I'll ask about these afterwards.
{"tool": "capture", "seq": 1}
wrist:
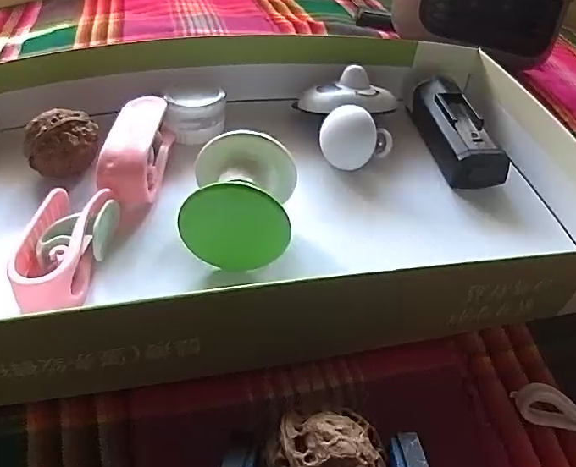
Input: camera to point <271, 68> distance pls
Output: ~23.2 cm.
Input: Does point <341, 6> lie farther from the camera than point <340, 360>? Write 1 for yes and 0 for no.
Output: 1
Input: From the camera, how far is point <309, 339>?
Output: ~13.3 cm.
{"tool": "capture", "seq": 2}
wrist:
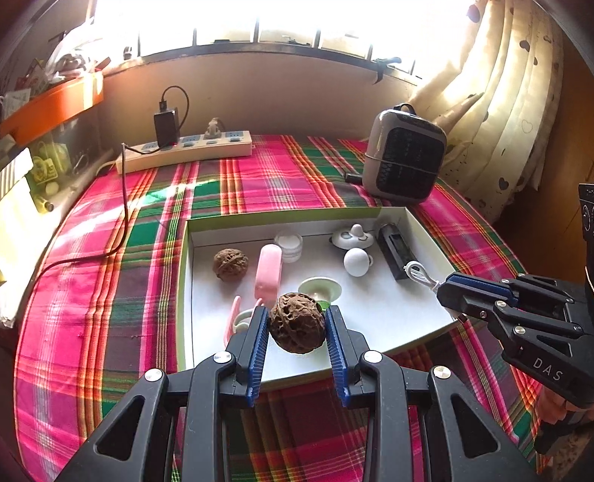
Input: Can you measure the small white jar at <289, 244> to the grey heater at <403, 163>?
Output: ~20.2 cm.
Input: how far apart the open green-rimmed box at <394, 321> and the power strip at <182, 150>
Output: ~38.5 cm.
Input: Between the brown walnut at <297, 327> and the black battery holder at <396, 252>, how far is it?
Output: ~15.6 cm.
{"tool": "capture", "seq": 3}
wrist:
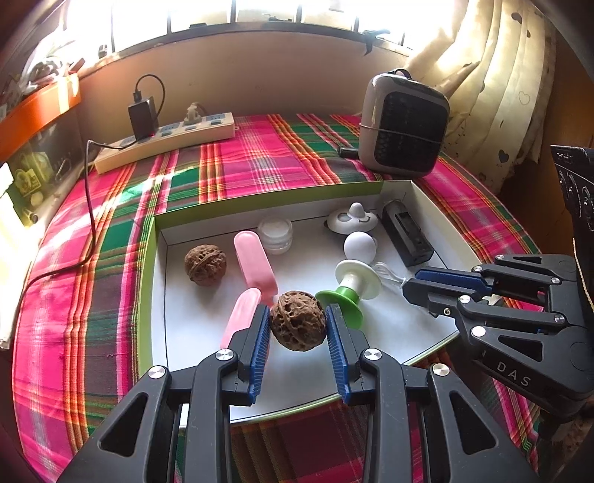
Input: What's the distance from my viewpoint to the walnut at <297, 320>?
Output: ~10.3 cm.
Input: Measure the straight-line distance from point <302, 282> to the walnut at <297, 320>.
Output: ~5.9 cm.
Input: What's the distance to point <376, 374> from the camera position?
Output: ~6.9 cm.
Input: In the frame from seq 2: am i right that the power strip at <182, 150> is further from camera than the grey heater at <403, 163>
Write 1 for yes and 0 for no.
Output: 1
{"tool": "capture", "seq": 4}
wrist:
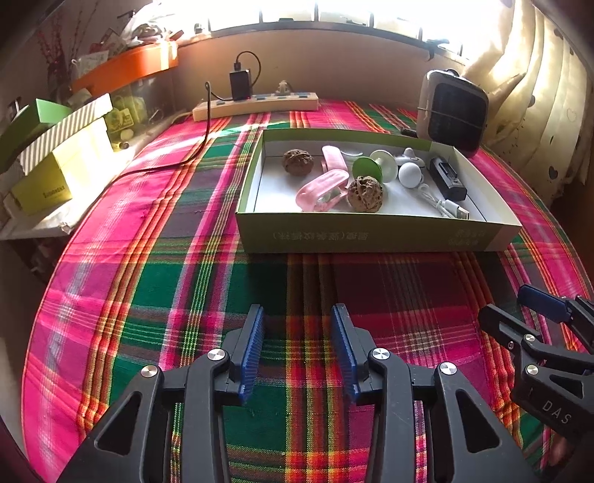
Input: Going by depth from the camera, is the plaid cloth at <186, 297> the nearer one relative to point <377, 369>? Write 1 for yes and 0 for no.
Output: 0
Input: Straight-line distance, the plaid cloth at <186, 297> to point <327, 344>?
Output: ~9.2 cm.
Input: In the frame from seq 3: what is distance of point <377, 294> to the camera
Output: ~14.0 cm.
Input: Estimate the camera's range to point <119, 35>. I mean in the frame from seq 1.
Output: ~29.4 cm.
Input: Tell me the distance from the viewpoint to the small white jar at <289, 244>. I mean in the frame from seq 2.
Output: ~20.7 cm.
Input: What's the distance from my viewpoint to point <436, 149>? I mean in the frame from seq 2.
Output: ~26.3 cm.
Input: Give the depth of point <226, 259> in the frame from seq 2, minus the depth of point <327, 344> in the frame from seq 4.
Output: 6.2 cm.
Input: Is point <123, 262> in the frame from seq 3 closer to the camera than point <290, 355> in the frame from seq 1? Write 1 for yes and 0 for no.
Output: 0
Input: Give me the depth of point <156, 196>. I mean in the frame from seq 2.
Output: ~27.2 cm.
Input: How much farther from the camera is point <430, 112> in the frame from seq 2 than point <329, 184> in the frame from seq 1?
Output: 27.3 cm.
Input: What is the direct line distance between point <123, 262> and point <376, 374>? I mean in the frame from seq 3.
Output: ~20.6 cm.
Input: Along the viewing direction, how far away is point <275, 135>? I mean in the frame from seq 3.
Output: ~33.3 cm.
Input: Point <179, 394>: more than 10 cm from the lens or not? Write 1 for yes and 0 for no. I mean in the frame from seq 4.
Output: 0
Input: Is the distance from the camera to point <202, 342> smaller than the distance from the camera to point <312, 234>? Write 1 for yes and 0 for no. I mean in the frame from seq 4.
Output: 1
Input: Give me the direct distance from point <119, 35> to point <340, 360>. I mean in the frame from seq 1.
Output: ~24.8 cm.
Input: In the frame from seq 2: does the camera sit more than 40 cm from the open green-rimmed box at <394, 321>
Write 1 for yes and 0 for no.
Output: 0
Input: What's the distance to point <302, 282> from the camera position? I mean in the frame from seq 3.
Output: ~16.2 cm.
